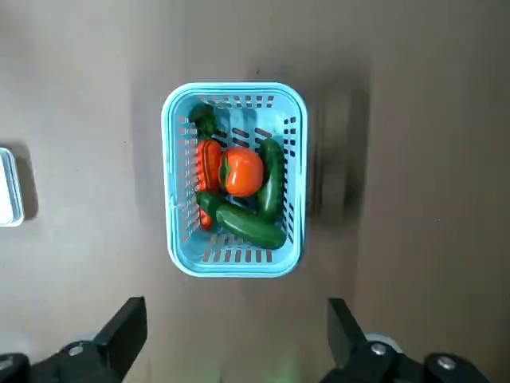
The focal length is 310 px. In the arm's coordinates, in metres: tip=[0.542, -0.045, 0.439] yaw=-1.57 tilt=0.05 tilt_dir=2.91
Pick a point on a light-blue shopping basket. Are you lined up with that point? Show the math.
Light-blue shopping basket: at (253, 112)
Spot straight below the gripper: (253, 191)
Gap right in the picture ≈ -0.001 m
Gap up in the picture ≈ 0.133 m
Picture right, in the arm's axes = (cos(yaw), sin(yaw)) = (cos(-1.57), sin(-1.57)) = (0.001, -1.000)
Picture up, in the arm's axes = (-sin(yaw), cos(yaw)) = (1.000, 0.001)
Move = gap right × picture right + gap up × picture up = -0.001 × (0.001, -1.000) + 0.133 × (1.000, 0.001) = (0.133, 0.001) m
Target = tip + move = (0.542, -0.045) + (0.133, 0.001) = (0.675, -0.044) m
Length of the move = √(0.133² + 0.001²) = 0.133 m
Lined up (within 0.02 m)? 0.133 ≥ 0.02, so no
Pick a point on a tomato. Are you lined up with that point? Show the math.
Tomato: at (241, 167)
Spot straight below the gripper: (253, 191)
Gap right in the picture ≈ -0.019 m
Gap up in the picture ≈ 0.039 m
Picture right, in the arm's axes = (cos(yaw), sin(yaw)) = (cos(-1.57), sin(-1.57)) = (0.001, -1.000)
Picture up, in the arm's axes = (-sin(yaw), cos(yaw)) = (1.000, 0.001)
Move = gap right × picture right + gap up × picture up = -0.019 × (0.001, -1.000) + 0.039 × (1.000, 0.001) = (0.039, 0.019) m
Target = tip + move = (0.542, -0.045) + (0.039, 0.019) = (0.581, -0.026) m
Length of the move = √(0.039² + 0.019²) = 0.043 m
Lined up (within 0.02 m)? 0.043 ≥ 0.02, so no
